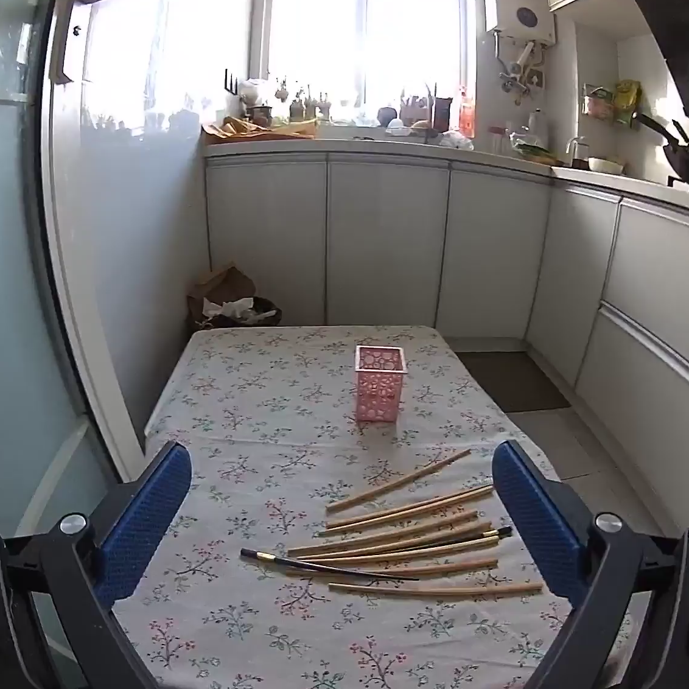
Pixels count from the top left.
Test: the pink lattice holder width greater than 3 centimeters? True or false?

true

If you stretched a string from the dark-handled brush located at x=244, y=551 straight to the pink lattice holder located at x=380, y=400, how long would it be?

The pink lattice holder located at x=380, y=400 lies at a distance from the dark-handled brush located at x=244, y=551 of about 30.9 centimeters.

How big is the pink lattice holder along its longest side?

Tip to tip, the pink lattice holder measures about 12.2 centimeters.

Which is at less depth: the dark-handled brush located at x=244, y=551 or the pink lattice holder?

In the comparison between the dark-handled brush located at x=244, y=551 and the pink lattice holder, the closer to the camera is the dark-handled brush.

